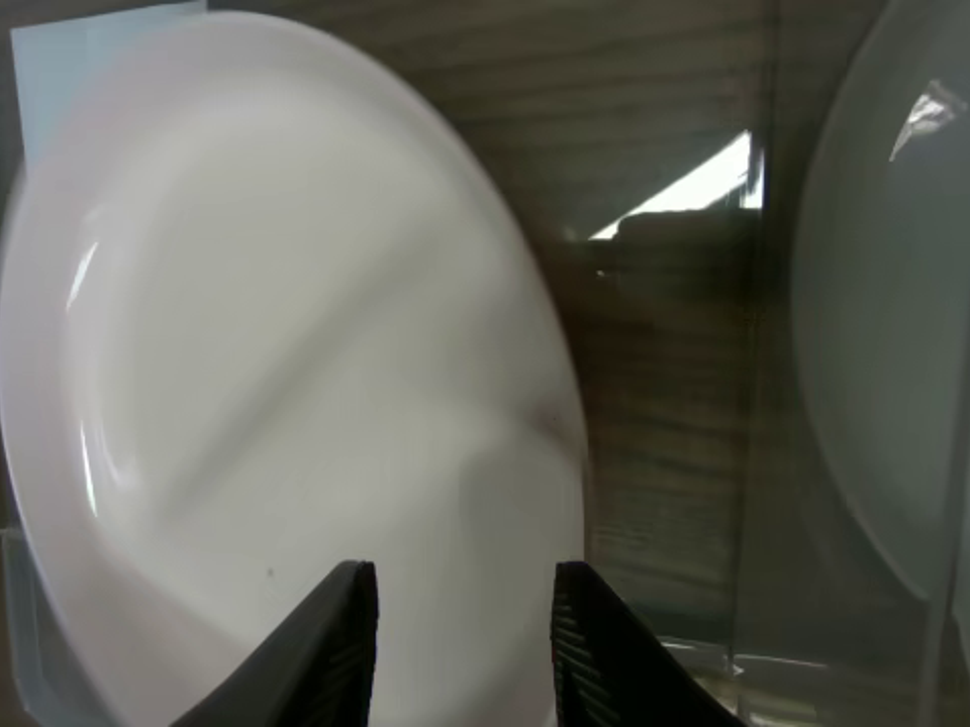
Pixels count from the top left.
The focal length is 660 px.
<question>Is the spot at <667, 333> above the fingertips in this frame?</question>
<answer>yes</answer>
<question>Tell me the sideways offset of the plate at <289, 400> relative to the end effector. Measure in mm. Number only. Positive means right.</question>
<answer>-46</answer>
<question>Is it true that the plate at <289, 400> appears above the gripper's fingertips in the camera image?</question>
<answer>yes</answer>
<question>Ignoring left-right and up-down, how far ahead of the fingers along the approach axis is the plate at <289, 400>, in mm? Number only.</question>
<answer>90</answer>
